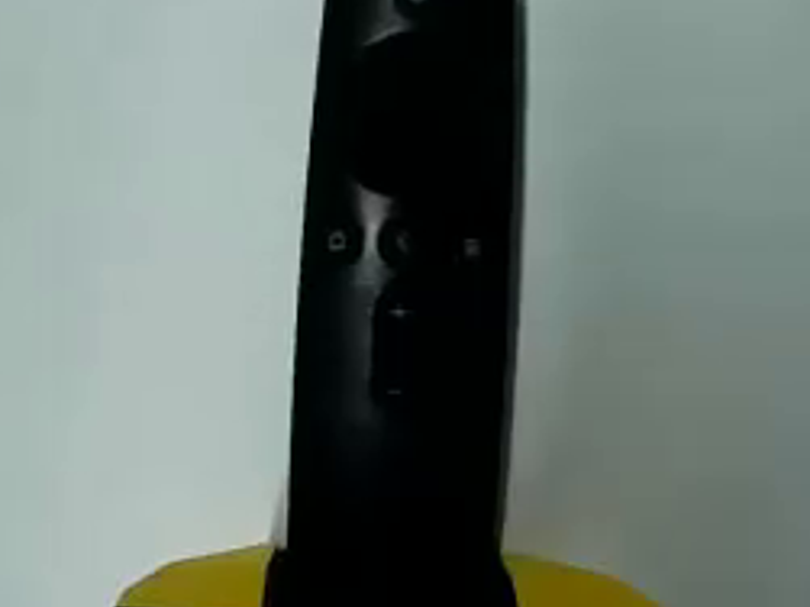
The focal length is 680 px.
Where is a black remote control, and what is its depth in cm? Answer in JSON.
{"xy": [385, 573], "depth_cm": 9.9}
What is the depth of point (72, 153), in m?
0.137
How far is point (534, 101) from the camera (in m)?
0.135
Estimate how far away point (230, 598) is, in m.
0.084
